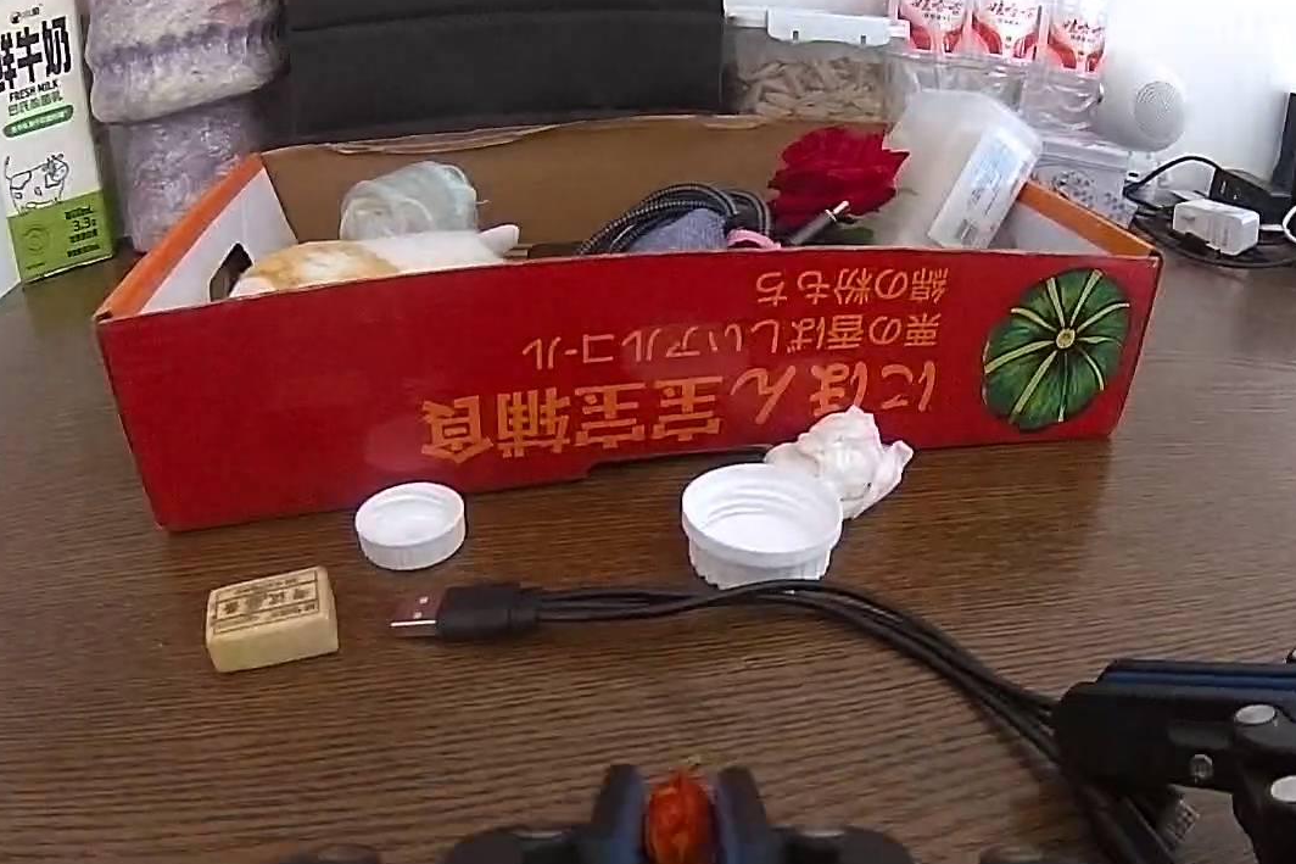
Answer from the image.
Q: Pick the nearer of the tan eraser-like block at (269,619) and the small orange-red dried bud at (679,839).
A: The small orange-red dried bud
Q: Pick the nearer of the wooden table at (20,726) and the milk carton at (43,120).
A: The wooden table
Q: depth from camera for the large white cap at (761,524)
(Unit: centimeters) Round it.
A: ~23 cm
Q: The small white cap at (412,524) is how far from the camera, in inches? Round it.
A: ~9 in
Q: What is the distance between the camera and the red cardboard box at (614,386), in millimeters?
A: ~248 mm
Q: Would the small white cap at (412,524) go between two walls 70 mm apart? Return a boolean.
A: True
